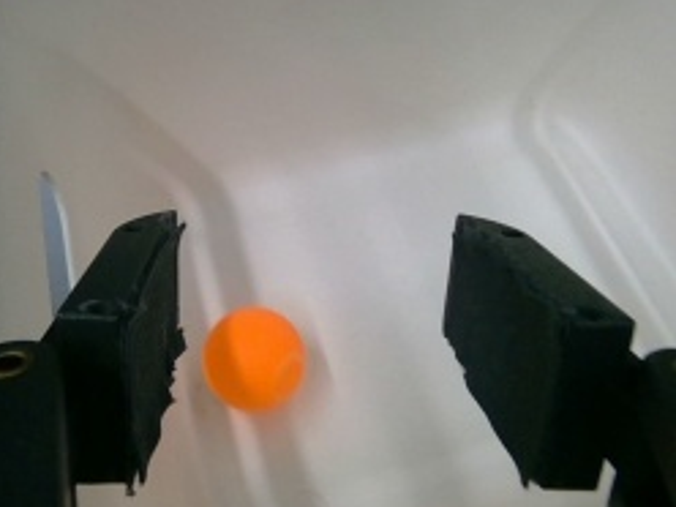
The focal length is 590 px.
Question: Where along the depth axis is the small orange ball located at (x=252, y=358), counting from the camera? (in inches)
Answer: 9.2 in

Question: the small orange ball located at (x=252, y=358), width
(in inches)
Answer: 1.6 in

